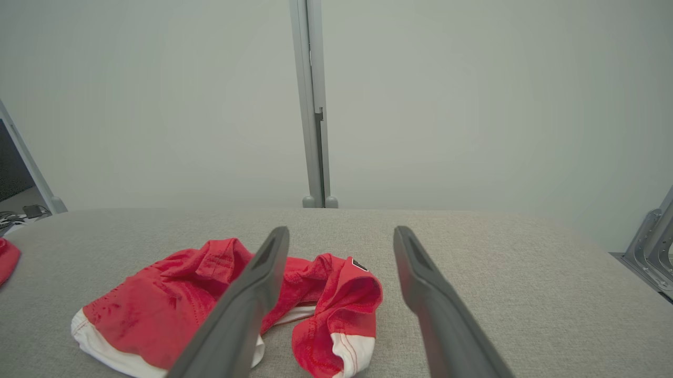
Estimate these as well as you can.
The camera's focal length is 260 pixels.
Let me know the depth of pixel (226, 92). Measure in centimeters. 69.7 cm
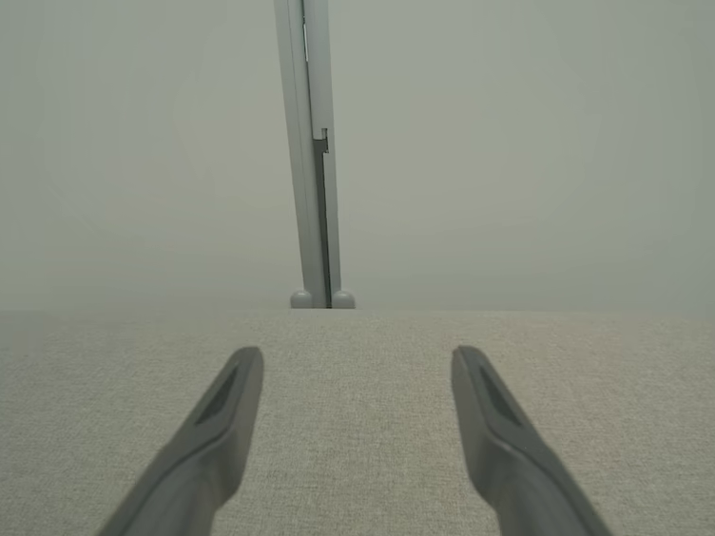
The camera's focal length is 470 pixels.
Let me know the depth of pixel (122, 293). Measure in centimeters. 84.9 cm
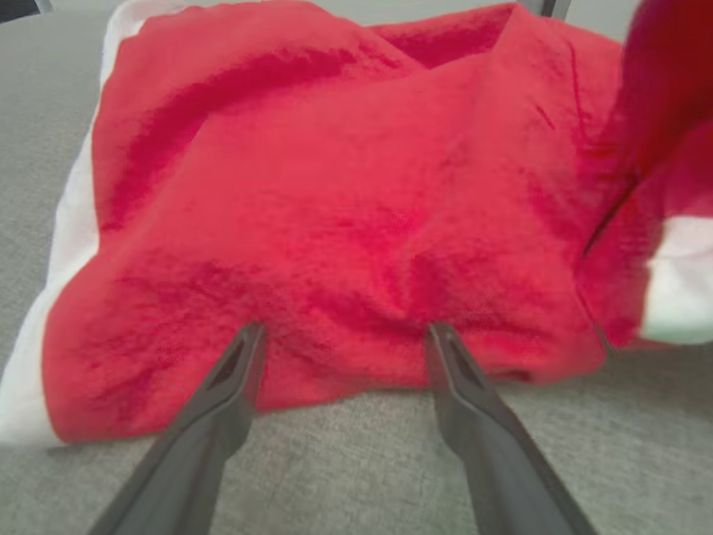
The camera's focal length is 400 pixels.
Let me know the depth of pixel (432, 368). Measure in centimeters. 9.2 cm
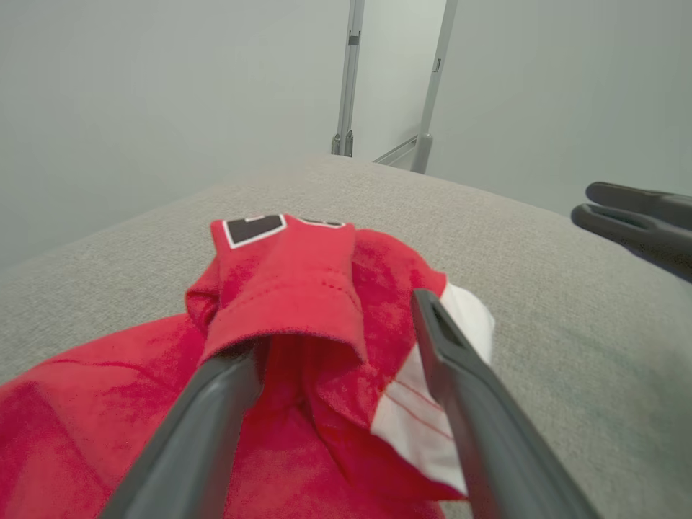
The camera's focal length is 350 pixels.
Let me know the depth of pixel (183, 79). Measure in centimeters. 63.9 cm
